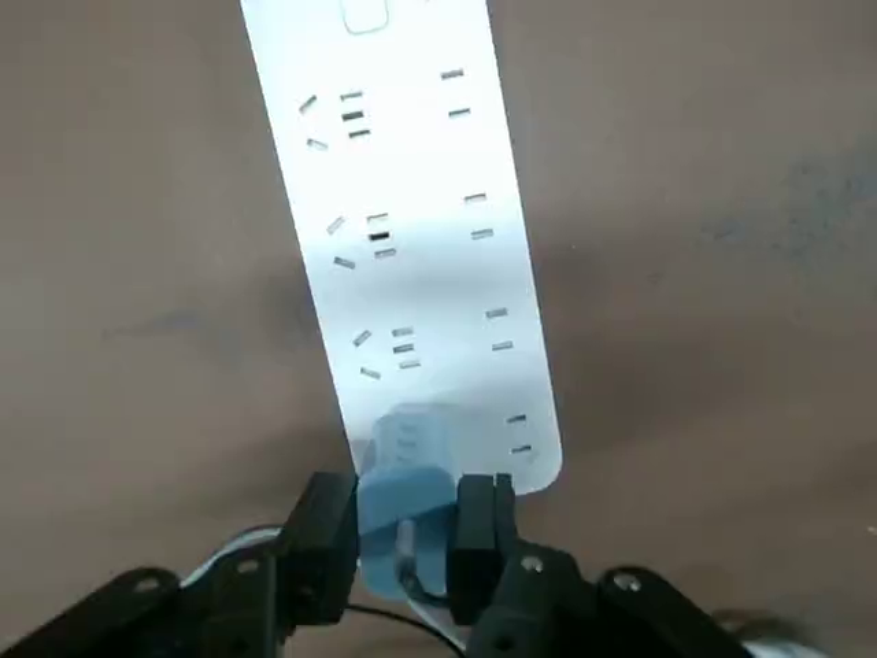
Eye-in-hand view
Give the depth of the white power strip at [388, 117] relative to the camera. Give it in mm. 182mm
